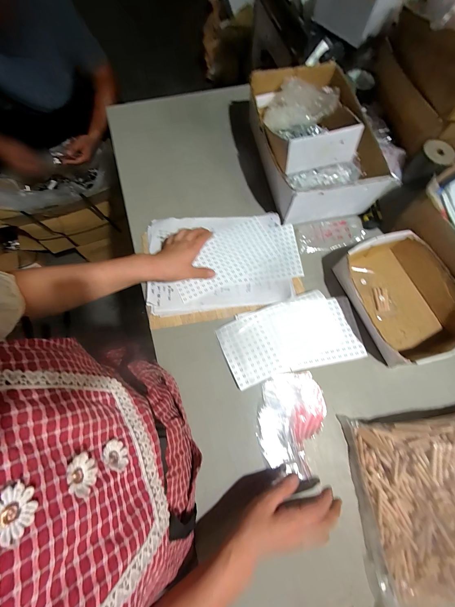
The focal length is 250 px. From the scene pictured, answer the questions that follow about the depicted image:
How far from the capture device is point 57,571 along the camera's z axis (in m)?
0.154

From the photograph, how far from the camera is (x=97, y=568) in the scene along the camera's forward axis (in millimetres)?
169

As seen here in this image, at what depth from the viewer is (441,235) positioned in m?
0.467

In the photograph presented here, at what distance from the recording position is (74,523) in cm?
16.9

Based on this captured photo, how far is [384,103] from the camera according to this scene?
0.657 m

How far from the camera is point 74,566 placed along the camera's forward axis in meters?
0.162

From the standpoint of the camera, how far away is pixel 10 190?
105.2 centimetres

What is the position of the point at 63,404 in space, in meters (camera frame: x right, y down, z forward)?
(-0.132, 0.081, 0.199)

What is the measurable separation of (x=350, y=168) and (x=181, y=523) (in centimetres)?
70.5

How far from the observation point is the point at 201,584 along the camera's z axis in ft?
1.025

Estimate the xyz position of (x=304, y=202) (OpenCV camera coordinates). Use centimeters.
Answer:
(15.5, -20.2, 49.4)

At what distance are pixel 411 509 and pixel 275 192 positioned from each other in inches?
23.96

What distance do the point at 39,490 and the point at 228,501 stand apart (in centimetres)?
36.2

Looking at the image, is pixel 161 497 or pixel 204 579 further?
pixel 204 579

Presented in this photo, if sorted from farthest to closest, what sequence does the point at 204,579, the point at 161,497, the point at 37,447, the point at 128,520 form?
the point at 204,579 > the point at 161,497 > the point at 128,520 > the point at 37,447

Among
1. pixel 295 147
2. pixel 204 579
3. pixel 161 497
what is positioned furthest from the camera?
pixel 295 147

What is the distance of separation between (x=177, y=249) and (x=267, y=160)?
0.272m

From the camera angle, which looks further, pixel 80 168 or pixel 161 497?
pixel 80 168

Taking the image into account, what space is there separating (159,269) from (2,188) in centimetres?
113.5

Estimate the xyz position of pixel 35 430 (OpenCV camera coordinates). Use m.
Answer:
(-0.138, 0.091, 0.177)

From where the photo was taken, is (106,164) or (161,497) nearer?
(161,497)

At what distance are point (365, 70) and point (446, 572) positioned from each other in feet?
3.481

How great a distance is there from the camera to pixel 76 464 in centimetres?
18.4
